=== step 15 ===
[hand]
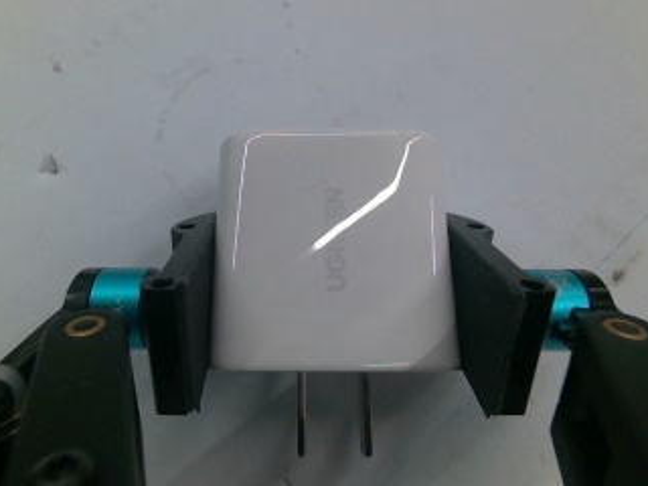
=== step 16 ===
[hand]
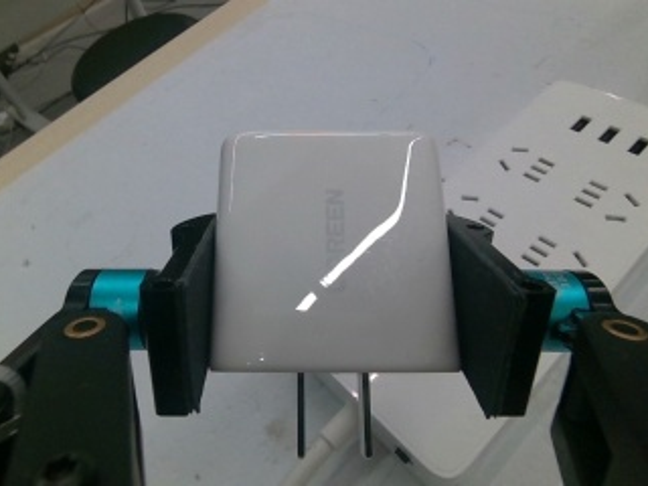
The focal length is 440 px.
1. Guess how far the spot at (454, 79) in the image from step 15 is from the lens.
13.2 centimetres
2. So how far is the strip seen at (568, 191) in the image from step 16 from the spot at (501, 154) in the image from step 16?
3.7 centimetres
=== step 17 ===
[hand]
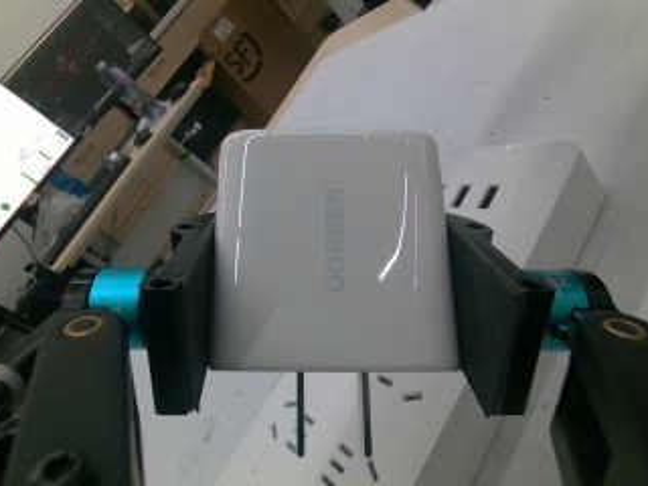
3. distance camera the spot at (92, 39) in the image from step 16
185.4 centimetres
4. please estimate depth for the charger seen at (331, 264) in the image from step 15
7.6 centimetres
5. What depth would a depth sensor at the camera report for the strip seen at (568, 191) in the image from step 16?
21.5 centimetres
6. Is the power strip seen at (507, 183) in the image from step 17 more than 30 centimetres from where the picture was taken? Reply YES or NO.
NO
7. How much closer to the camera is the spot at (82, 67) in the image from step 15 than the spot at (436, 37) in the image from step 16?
23.2 centimetres
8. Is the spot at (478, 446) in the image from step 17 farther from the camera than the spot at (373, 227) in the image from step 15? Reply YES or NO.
YES
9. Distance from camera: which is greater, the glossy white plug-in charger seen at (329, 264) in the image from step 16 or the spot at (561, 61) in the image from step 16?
the spot at (561, 61) in the image from step 16
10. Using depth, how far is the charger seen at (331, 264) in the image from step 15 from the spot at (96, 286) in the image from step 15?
4.0 centimetres
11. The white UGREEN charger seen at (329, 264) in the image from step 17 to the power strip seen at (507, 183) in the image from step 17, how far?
14.0 centimetres
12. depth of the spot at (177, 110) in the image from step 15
12.2 centimetres
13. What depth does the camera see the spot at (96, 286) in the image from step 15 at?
7.1 centimetres
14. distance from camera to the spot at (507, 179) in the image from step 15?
12.4 centimetres
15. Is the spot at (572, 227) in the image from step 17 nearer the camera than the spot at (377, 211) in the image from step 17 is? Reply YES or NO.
NO
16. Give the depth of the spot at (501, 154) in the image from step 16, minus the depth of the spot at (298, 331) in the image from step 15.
16.2 centimetres
